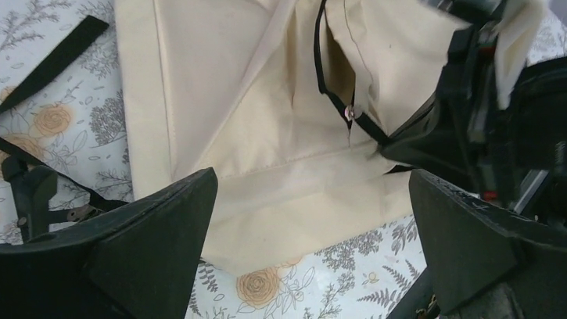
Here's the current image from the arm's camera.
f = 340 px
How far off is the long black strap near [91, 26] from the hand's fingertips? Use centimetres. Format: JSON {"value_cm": 31.5}
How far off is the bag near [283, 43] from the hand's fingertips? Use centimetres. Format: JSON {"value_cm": 15.3}
